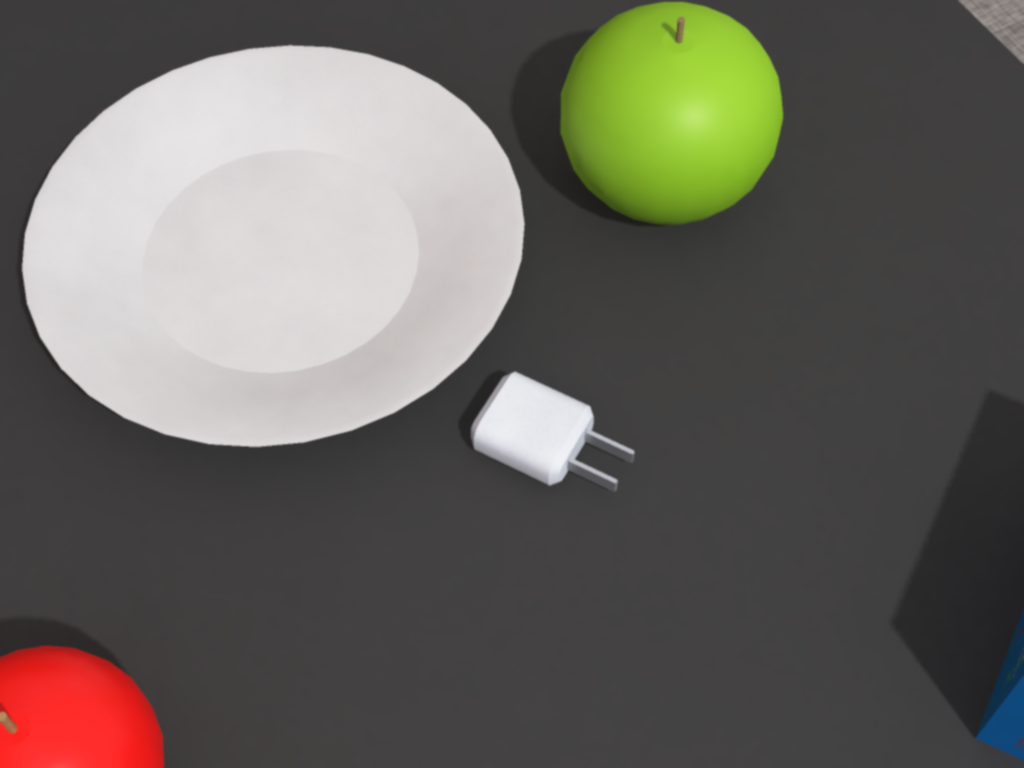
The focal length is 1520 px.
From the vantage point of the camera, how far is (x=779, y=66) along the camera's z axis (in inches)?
24.53

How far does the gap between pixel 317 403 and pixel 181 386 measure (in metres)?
0.05

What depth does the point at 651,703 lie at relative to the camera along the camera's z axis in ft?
1.58

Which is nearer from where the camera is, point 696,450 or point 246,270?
point 696,450

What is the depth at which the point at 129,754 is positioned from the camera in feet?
1.39

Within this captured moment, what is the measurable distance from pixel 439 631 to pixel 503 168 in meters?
0.18

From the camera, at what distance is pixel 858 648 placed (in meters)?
0.49

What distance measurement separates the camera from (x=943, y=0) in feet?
2.10

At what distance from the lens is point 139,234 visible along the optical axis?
574 millimetres

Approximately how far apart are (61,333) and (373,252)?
0.12 meters

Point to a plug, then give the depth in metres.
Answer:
(540, 432), 0.514 metres

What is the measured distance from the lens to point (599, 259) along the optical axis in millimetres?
573

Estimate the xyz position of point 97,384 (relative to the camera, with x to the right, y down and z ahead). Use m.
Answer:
(-0.143, 0.000, 0.522)

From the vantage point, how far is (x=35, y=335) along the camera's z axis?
1.828 ft

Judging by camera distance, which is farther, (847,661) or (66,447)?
(66,447)

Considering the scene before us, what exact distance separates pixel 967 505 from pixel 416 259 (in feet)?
0.71

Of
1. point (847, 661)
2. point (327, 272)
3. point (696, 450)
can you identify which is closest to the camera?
point (847, 661)

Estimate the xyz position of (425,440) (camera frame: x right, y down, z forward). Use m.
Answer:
(-0.030, 0.020, 0.532)
